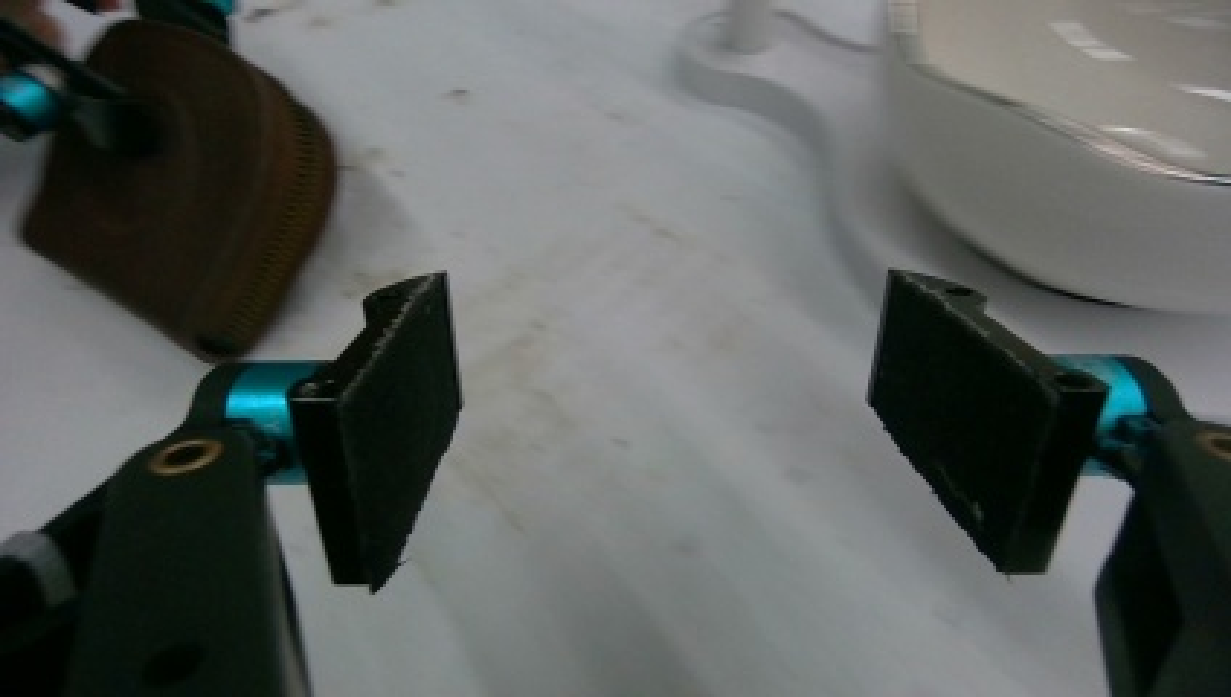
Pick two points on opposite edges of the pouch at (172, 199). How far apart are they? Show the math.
Actual size ≈ 8.3 cm
Edges: (112, 294), (256, 68)
Size in the image = √((256 − 112)² + (294 − 68)²) = 268 px
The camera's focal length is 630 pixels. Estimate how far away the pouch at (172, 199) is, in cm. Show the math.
Depth = focal length × actual size ÷ size in the image = 630 × 8.3 ÷ 268 = 19.5 cm
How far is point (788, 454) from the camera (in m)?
0.158
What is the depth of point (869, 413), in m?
0.163
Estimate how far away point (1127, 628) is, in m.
0.068
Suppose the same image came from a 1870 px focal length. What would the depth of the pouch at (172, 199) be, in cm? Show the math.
Depth = focal length × actual size ÷ size in the image = 1870 × 8.3 ÷ 268 = 57.9 cm
